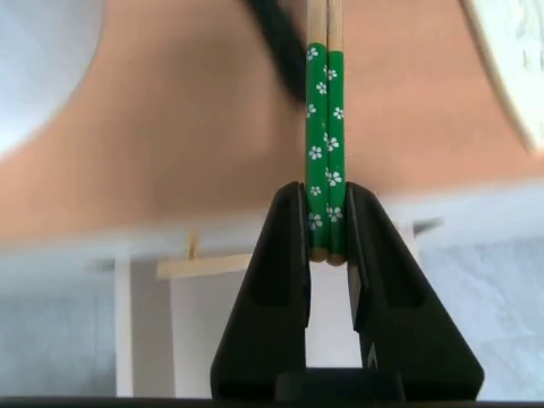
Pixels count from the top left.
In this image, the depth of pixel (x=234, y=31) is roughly 22.3 centimetres.
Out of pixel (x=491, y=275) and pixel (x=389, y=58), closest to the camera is pixel (x=389, y=58).
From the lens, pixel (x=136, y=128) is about 20.6 centimetres away.
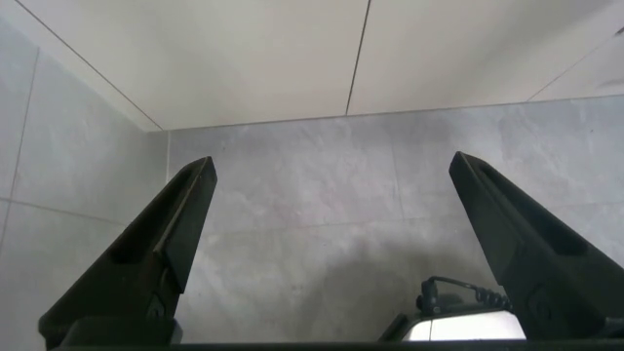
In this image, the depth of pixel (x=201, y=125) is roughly 63.0 centimetres.
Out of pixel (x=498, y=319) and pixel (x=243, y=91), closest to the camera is pixel (x=498, y=319).
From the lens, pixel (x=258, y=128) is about 77.1 centimetres away.
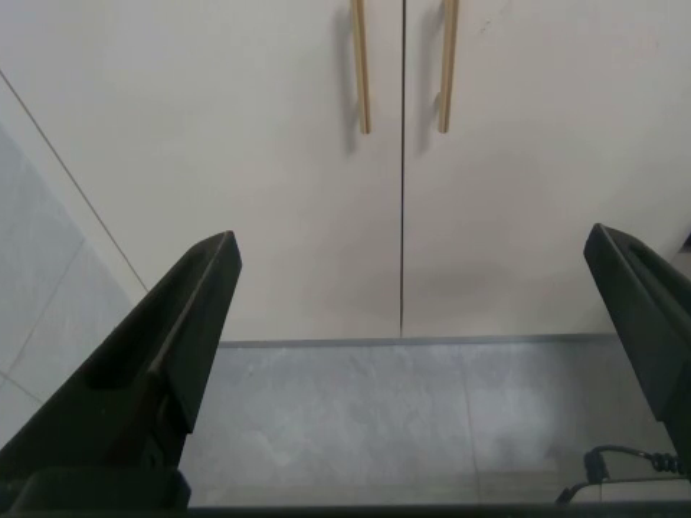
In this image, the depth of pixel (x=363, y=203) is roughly 57.9 centimetres.
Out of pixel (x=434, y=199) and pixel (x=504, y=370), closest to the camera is pixel (x=434, y=199).
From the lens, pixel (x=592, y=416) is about 79.8 centimetres away.
